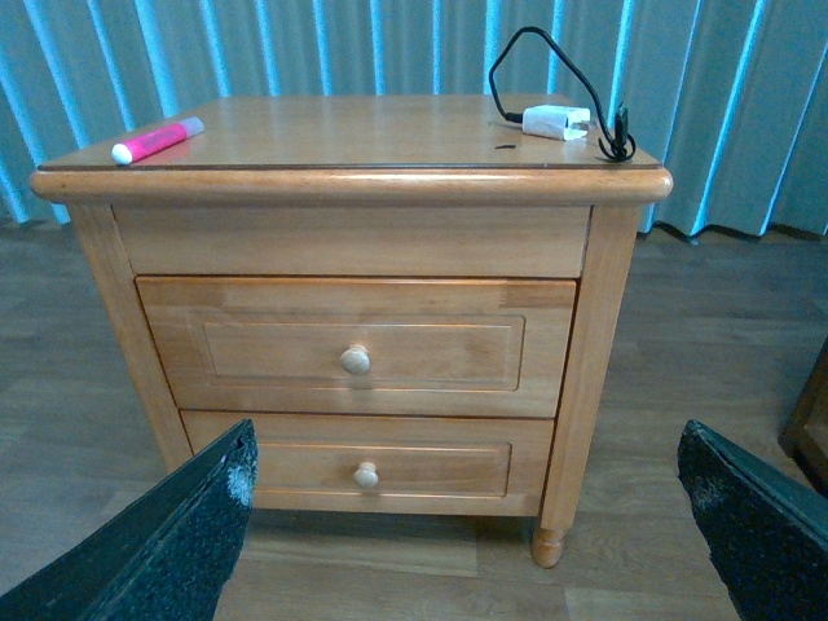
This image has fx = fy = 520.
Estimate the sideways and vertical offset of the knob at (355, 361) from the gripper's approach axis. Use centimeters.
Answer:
Move 6.1 centimeters left and 19.0 centimeters down.
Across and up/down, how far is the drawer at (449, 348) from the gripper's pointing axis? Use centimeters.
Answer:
Move 2.1 centimeters right and 18.3 centimeters down.
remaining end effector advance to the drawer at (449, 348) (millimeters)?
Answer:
Roughly 305 millimeters ahead of the tips.
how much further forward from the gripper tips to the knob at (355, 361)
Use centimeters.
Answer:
Close to 29.4 centimeters.
